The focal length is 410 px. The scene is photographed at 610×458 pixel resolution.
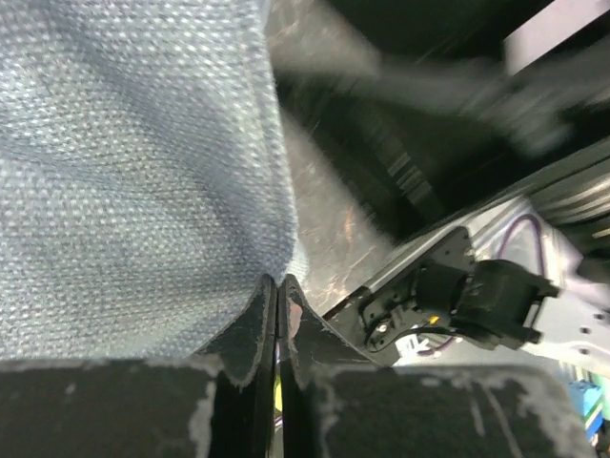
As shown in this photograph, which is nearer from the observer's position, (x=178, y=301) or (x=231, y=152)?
(x=231, y=152)

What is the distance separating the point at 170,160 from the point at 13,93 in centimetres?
6.5

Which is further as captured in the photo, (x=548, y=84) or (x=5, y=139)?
(x=5, y=139)

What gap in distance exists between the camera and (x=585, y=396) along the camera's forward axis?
2.512 feet

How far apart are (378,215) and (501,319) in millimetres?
312

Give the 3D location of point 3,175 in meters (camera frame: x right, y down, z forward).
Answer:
(-0.116, -0.021, 0.151)

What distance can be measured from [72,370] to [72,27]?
162 millimetres

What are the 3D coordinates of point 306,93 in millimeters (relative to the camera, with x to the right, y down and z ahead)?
(0, -47, 143)

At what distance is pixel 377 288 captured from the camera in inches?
19.23

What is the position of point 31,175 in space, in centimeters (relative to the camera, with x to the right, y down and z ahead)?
(-10.8, -2.1, 15.6)

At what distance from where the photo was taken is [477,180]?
133 mm

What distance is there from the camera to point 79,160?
0.17 m

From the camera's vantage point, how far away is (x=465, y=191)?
0.449ft

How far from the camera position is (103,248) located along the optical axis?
6.61 inches

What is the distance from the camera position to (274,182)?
15.6 cm

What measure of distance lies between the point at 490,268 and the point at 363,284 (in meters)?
0.13

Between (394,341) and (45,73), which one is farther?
(394,341)

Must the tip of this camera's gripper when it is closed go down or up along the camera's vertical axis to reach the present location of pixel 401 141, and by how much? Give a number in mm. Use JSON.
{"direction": "up", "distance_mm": 48}

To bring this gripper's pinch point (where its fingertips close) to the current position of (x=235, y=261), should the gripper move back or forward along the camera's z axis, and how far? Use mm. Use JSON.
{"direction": "forward", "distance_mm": 29}

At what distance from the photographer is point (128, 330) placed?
0.18 m

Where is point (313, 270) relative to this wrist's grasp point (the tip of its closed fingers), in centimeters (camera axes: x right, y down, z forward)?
(1.8, 2.4, 28.4)

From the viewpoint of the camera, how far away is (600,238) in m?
0.17

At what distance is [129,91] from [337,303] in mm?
345

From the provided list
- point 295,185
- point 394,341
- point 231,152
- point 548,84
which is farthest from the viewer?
point 394,341

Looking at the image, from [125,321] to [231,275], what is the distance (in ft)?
0.17

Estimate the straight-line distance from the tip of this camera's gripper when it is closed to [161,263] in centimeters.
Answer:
6.0

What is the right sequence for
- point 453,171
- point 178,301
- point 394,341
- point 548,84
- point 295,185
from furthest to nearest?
point 394,341 > point 295,185 > point 178,301 > point 453,171 > point 548,84
